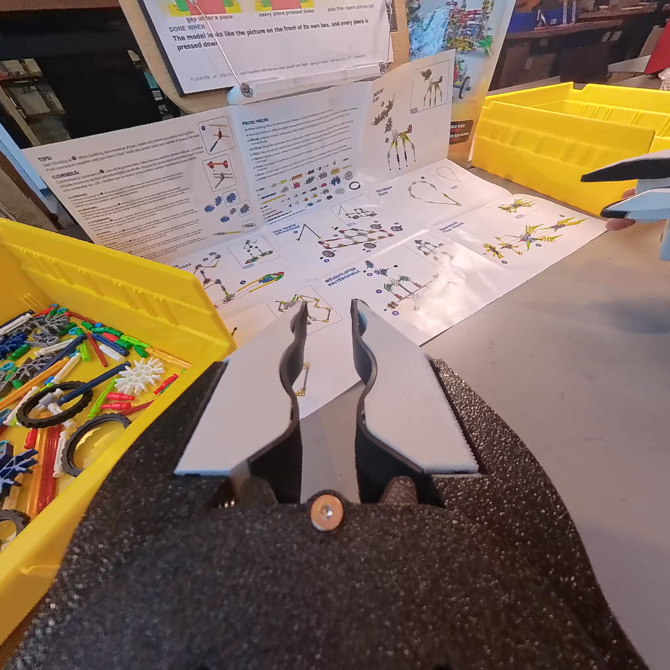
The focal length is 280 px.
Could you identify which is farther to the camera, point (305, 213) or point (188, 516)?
point (305, 213)

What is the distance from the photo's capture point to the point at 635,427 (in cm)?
19.3

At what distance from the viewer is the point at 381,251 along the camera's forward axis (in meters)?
0.36

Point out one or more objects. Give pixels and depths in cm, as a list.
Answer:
- yellow bin (119, 290): 22.2 cm
- grey table (543, 399): 21.3 cm
- large white instruction sheet (362, 261): 35.2 cm

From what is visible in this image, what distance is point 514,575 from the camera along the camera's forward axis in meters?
0.04

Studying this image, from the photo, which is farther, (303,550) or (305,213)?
(305,213)

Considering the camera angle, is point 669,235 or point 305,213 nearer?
point 669,235

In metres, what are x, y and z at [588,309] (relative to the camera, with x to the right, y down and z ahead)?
(0.245, -0.025, 0.272)

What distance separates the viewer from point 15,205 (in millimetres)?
1695

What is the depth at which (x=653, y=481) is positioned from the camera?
0.561ft

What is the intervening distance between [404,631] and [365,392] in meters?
0.06

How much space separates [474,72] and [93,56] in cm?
196.5

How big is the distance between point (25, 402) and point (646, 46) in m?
5.28

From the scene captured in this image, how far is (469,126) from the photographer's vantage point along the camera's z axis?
1.624ft

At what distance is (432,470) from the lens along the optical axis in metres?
0.06

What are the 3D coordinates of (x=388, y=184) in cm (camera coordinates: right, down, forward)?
(9.1, -25.5, 47.6)

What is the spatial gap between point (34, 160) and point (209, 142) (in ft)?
0.50

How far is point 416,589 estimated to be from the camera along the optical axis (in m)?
0.04
